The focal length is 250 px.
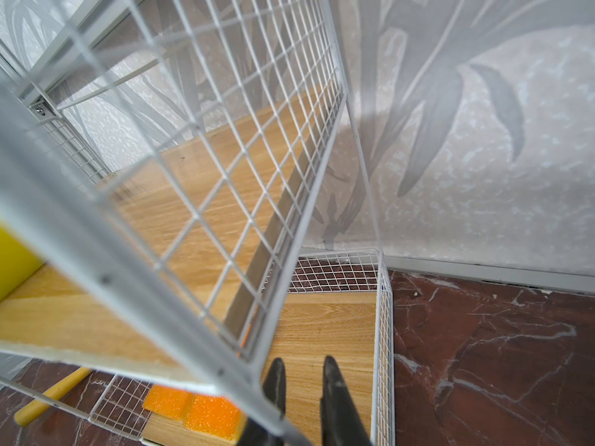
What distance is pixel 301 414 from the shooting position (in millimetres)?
259

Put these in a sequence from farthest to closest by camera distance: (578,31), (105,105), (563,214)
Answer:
(105,105) → (563,214) → (578,31)

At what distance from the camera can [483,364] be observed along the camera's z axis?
0.24 m

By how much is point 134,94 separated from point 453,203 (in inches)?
20.17

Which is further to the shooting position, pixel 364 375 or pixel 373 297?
pixel 373 297

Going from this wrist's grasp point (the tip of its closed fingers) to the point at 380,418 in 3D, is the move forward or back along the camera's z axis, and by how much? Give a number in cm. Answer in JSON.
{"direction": "forward", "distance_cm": 9.2}

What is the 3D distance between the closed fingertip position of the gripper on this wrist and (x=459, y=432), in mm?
220

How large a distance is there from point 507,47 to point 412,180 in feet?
0.45

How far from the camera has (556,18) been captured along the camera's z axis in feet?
0.58

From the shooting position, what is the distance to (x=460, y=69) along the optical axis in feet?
0.72

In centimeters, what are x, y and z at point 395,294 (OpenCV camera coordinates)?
(12.7, 8.7, 32.5)

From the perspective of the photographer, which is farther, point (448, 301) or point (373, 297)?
point (373, 297)

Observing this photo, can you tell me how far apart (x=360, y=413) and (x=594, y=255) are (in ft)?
0.95

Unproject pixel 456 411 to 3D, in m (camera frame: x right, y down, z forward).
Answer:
(0.144, 0.160, 0.224)

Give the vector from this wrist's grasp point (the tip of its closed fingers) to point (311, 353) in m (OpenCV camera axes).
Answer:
(0.017, 0.096, 0.207)

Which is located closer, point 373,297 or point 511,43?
point 511,43

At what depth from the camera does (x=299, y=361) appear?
29.9cm

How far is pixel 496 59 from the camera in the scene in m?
0.20

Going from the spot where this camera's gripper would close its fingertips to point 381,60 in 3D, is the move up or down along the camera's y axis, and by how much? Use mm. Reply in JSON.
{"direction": "up", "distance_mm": 197}

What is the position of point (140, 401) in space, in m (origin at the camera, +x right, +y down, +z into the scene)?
(-0.225, 0.240, 0.360)

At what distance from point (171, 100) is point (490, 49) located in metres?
0.41

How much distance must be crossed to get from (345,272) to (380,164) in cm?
15.7

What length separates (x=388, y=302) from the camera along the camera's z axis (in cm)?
30.4

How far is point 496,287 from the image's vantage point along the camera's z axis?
0.28 meters

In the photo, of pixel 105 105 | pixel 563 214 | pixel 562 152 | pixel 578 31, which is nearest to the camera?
pixel 578 31

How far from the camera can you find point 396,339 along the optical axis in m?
0.29

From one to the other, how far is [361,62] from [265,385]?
27.1cm
